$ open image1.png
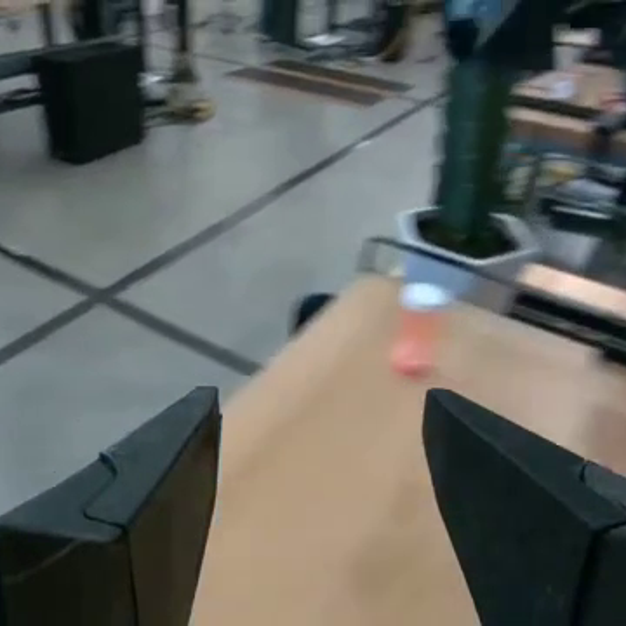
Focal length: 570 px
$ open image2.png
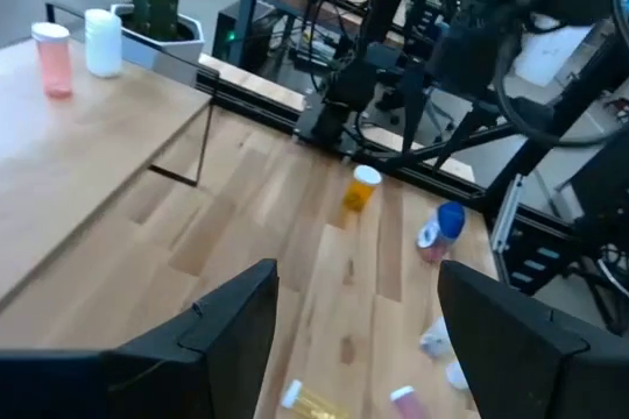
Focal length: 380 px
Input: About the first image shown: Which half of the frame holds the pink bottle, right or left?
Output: right
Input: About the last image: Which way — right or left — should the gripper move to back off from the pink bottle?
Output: right
